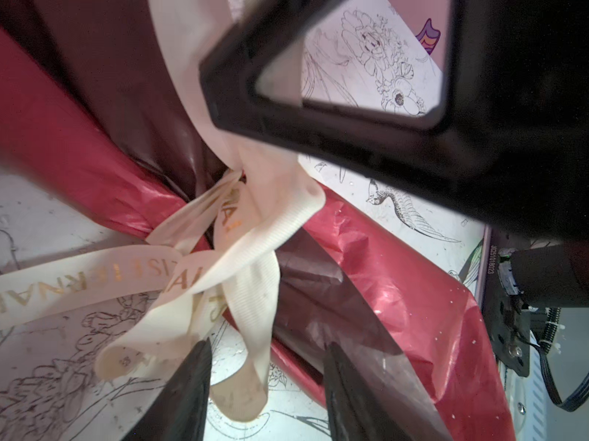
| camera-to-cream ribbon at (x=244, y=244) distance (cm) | 8.0 |
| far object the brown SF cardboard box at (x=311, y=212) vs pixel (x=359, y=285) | Brown SF cardboard box not visible. |
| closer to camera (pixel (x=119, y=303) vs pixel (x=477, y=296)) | pixel (x=119, y=303) |
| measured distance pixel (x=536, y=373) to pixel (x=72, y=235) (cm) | 46.5 |
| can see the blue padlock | No. |
